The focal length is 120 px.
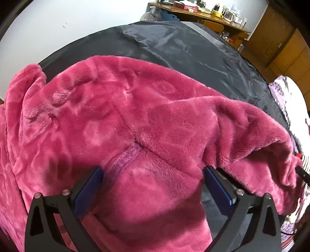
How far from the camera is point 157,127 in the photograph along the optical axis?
110mm

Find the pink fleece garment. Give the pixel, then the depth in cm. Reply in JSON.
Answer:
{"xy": [120, 120], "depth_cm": 11.5}

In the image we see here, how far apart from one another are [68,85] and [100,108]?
5.0cm

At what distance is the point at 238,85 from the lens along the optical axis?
0.163 m

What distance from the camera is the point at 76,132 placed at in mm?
107

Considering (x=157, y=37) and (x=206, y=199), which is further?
(x=157, y=37)

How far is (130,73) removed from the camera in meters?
0.126

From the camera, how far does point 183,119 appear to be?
10.7cm

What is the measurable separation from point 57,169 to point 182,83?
172 mm

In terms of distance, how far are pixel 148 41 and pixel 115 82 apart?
13.4cm

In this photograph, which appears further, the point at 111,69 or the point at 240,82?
the point at 240,82

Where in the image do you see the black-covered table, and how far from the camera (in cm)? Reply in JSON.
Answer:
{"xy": [174, 44], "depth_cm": 18.4}

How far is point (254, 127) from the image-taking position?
92mm

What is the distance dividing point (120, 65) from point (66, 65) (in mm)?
137

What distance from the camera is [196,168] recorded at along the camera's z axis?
10.1 cm

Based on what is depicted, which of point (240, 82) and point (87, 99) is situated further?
point (240, 82)

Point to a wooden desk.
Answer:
(196, 14)

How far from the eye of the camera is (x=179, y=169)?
0.101 meters

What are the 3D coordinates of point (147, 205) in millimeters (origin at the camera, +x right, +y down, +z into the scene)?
(-7, 66, 91)

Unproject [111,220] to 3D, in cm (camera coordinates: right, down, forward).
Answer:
(-4.2, 8.4, 8.4)
